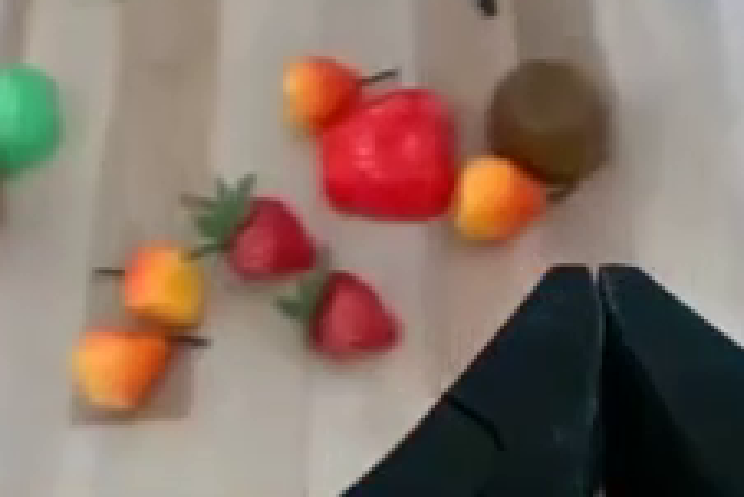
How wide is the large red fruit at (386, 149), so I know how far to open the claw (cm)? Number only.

5.4

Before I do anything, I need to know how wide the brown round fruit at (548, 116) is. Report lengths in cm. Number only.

5.0

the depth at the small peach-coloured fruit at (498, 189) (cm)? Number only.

40.1

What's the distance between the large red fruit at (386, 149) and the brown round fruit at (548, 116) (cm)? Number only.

6.4

